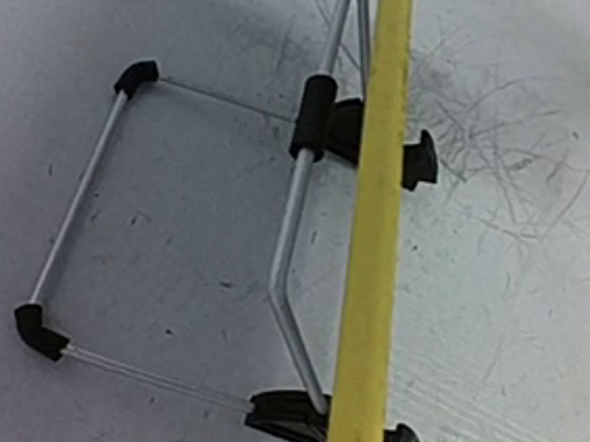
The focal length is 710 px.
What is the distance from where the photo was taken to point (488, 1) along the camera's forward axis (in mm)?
509

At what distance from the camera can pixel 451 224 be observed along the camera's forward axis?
1.271 ft

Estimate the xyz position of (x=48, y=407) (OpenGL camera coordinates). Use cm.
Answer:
(-9.7, -7.5, -26.4)

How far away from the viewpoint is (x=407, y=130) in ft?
1.347

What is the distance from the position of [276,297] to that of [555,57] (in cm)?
32.3

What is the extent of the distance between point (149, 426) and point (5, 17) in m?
0.213

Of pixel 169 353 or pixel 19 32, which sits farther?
pixel 19 32

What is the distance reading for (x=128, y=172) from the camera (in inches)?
12.79

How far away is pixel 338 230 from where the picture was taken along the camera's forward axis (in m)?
0.356

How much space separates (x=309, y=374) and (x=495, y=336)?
112mm

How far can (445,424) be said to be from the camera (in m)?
0.327

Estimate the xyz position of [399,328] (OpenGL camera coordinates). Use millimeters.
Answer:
(50, -53, -343)

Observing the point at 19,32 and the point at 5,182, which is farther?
the point at 19,32

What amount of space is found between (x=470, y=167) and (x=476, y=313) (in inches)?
3.76

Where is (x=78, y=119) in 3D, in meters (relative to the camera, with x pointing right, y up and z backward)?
(-0.104, 0.046, -0.327)

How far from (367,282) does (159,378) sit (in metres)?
0.222

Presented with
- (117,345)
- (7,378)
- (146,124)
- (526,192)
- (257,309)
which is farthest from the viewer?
(526,192)

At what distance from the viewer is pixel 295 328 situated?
0.318 metres

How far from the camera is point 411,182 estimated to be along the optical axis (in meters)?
0.373

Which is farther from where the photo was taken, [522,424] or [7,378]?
[522,424]

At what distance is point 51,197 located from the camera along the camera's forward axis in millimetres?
304

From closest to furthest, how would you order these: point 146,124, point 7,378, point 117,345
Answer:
point 7,378
point 117,345
point 146,124

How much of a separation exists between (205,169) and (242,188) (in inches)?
0.80
